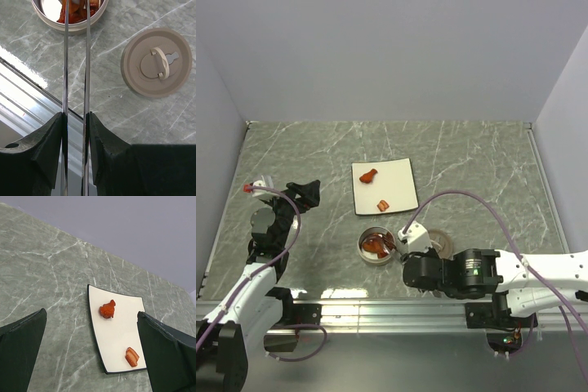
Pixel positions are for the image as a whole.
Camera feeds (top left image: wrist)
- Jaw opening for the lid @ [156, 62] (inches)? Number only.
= 4.5
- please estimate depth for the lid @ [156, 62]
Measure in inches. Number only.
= 10.4
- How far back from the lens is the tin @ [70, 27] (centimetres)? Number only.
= 23.4
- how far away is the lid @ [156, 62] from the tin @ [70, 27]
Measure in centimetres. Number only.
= 15.1
